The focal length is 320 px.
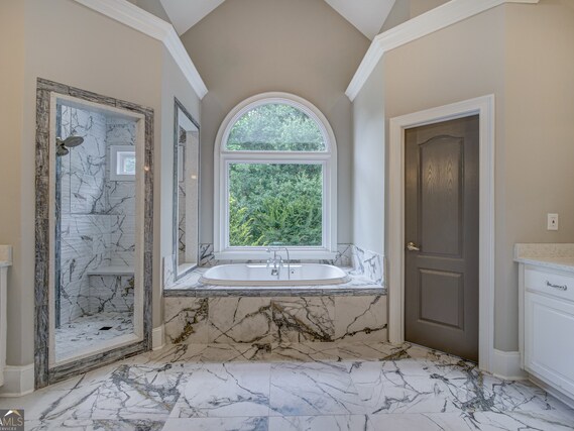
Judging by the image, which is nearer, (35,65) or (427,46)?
(35,65)

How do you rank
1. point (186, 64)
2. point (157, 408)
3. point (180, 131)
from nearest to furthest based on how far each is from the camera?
point (157, 408) → point (186, 64) → point (180, 131)

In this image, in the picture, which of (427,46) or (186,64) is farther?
(186,64)

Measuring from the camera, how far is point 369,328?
113 inches

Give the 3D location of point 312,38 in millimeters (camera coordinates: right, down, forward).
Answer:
(309, -2180, 3944)

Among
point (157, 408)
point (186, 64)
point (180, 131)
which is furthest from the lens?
point (180, 131)

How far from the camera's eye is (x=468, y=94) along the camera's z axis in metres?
2.47

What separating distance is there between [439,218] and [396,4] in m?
2.16

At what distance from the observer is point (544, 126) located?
7.64ft

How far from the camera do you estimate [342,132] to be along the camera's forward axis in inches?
157

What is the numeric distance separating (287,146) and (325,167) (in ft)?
1.79

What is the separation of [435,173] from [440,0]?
152 cm

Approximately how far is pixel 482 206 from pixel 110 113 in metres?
2.93

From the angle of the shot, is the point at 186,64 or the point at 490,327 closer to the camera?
the point at 490,327

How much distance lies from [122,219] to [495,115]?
3.94m

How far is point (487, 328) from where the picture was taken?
238 centimetres

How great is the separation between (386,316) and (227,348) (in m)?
1.43

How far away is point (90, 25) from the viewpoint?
7.52 ft

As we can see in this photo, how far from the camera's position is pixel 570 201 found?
2339 millimetres

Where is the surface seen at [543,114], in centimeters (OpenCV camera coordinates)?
(185, -73, 233)

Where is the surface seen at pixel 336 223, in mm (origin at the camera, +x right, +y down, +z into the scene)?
(613, 101, 3984)

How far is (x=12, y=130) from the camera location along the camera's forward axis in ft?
6.62

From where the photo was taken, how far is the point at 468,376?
2299 millimetres
